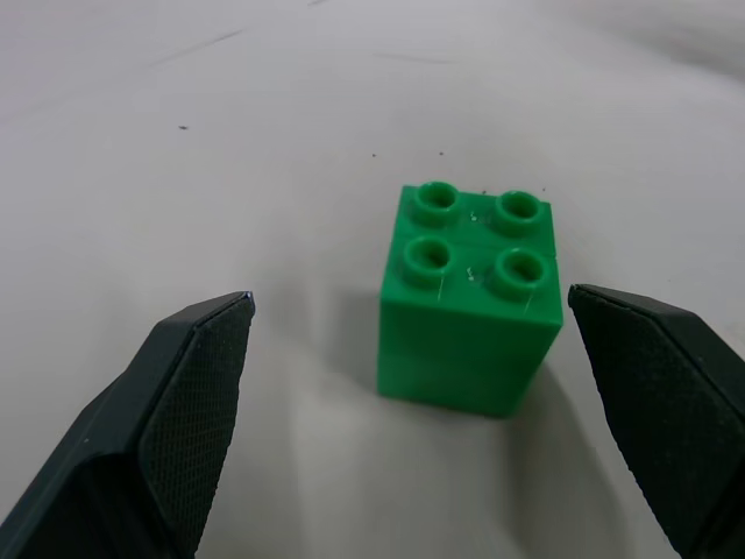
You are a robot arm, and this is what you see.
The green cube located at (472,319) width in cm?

Something like 3.5 centimetres.

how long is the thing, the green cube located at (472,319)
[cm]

About 5.2 centimetres, I think.

